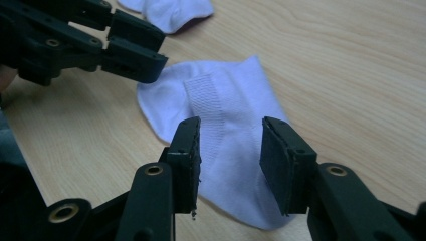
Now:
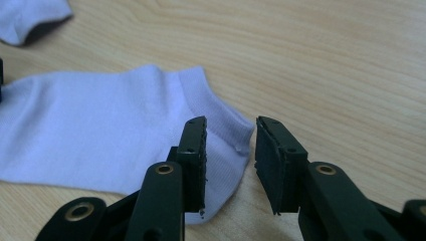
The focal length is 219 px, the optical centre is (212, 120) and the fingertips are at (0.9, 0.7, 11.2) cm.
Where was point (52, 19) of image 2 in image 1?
[201, 16]
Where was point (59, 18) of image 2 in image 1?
[205, 16]
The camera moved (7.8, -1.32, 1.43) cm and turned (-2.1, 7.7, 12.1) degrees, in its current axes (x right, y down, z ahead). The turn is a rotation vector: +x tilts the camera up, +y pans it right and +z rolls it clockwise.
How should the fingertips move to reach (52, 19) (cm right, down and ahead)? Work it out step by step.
Same point in image 1: (201, 16)
Lens distortion: small
With the camera's turn undone = (201, 16) rotated by (2.1, -7.7, -12.1) degrees = (147, 12)
Disparity in x = 147 − 52 = 95 px
Pixels from centre = 147 − 212 = -65 px
Depth = (focal length × move right − pixels from centre × move ahead) / disparity = (219 × 7.8 − (-65) × 1.43) / 95 = (1708.2 − (-92.95)) / 95 = 1801.15 / 95 = 19.0 cm
Right of the camera = (x − centre x) × depth / focal length = (52 − 212) × 19.0 / 219 = -13.9 cm
Down from the camera = (y − centre y) × depth / focal length = (19 − 120) × 19.0 / 219 = -8.8 cm
From the fingertips = (right, down, depth) − fingertips = (-13.9, -8.8, 19.0) − (0.9, 0.7, 11.2) = (-14.8, -9.5, 7.8) cm
Is that point where the fingertips would close? no
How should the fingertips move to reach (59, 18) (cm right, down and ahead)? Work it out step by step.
Same point in image 1: (205, 16)
Lens distortion: small
With the camera's turn undone = (205, 16) rotated by (2.1, -7.7, -12.1) degrees = (152, 11)
Disparity in x = 152 − 59 = 93 px
Pixels from centre = 152 − 212 = -60 px
Depth = (focal length × move right − pixels from centre × move ahead) / disparity = (219 × 7.8 − (-60) × 1.43) / 93 = (1708.2 − (-85.8)) / 93 = 1794 / 93 = 19.3 cm
Right of the camera ≈ -13.6 cm
Down from the camera ≈ -9.1 cm
From the fingertips = (right, down, depth) − fingertips = (-13.6, -9.1, 19.3) − (0.9, 0.7, 11.2) = (-14.5, -9.8, 8.1) cm
Is that point where the fingertips would close? no
